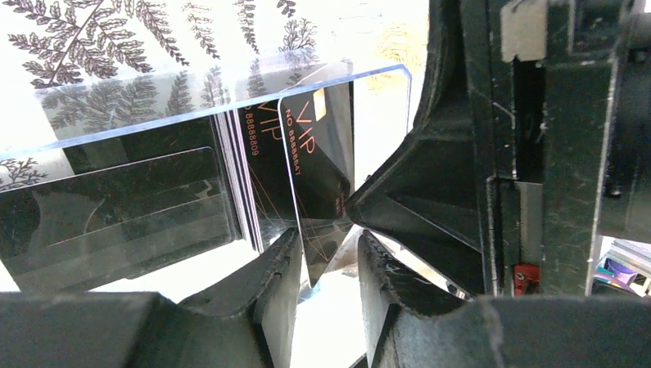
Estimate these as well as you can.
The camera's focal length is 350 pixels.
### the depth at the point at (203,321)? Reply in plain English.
In this image, the depth of the point at (203,321) is roughly 4 cm.

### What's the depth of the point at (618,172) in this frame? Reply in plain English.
The image puts the point at (618,172) at a depth of 7 cm.

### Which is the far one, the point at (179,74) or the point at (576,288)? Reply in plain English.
Checking the point at (179,74) against the point at (576,288), the farther from the camera turns out to be the point at (179,74).

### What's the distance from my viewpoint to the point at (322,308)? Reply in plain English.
The depth of the point at (322,308) is 25 cm.

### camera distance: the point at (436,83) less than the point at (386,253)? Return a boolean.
True

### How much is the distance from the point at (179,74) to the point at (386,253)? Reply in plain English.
The actual distance between the point at (179,74) and the point at (386,253) is close to 11 cm.

